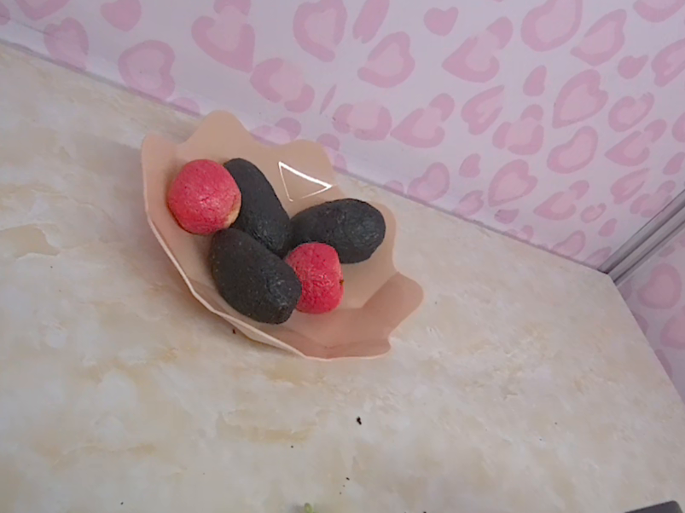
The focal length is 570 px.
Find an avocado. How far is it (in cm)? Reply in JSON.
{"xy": [256, 282], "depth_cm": 43.8}
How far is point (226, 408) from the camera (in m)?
0.413
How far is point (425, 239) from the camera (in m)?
0.706
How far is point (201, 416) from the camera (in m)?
0.399
